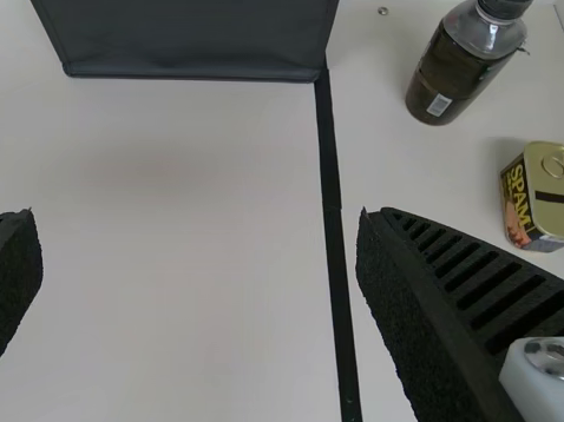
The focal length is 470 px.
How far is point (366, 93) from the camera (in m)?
0.536
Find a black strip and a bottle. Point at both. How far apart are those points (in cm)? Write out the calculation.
Black strip: at (336, 252), depth ≈ 45.4 cm
Bottle: at (467, 51), depth ≈ 42.1 cm
Difference in the image plane ≈ 22.0 cm
Depth difference = 45.4 - 42.1 = 3.3 cm
Straight-line distance = sqrt(difference in the image plane^2 + depth difference^2) = sqrt(22.0^2 + 3.3^2) = 22.2 cm
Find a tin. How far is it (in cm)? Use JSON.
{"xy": [549, 197], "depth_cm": 43.1}
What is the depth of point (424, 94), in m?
0.486
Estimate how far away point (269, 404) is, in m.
0.394
